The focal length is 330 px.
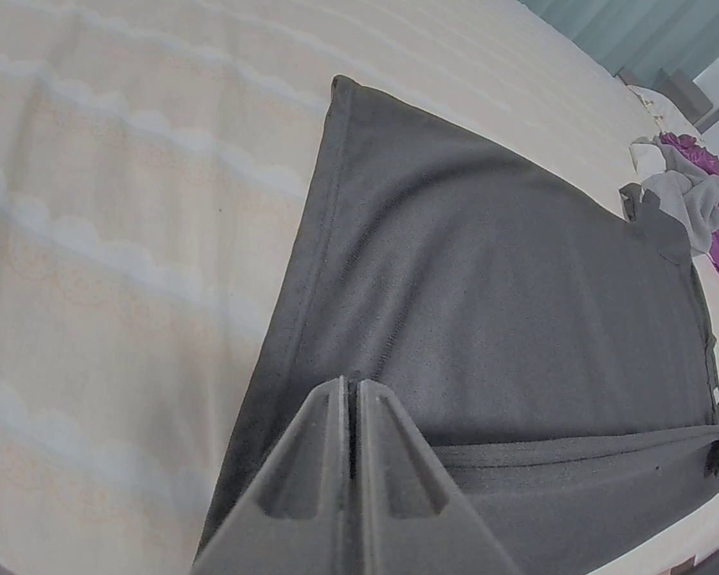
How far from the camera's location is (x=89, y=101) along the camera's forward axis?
137 mm

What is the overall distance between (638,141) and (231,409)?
2.818 ft

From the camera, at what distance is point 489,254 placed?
21.5 cm

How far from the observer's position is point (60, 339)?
0.344ft

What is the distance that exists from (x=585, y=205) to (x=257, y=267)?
337 mm

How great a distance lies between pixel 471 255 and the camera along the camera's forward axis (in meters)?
0.21

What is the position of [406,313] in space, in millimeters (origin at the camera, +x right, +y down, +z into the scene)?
(24, 14, 172)

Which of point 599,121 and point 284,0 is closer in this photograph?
point 284,0

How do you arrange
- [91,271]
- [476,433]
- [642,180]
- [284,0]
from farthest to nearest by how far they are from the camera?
[642,180] → [284,0] → [476,433] → [91,271]

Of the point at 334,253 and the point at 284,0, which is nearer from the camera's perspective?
the point at 334,253

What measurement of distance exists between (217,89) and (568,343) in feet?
0.97

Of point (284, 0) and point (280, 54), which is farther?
point (284, 0)

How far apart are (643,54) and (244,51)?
194.0cm

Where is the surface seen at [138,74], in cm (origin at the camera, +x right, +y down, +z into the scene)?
(-14.1, -12.8, 15.7)

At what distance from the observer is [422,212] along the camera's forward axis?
20.4 cm

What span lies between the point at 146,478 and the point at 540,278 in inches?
10.01

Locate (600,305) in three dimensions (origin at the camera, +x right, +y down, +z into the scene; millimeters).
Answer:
(206, 23, 252)

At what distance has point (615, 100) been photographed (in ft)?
2.31

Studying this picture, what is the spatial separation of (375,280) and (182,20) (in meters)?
0.25

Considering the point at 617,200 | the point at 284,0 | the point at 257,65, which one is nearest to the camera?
the point at 257,65

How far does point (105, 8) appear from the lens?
0.16 meters

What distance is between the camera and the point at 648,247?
0.36m

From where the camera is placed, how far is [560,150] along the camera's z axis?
0.35 metres
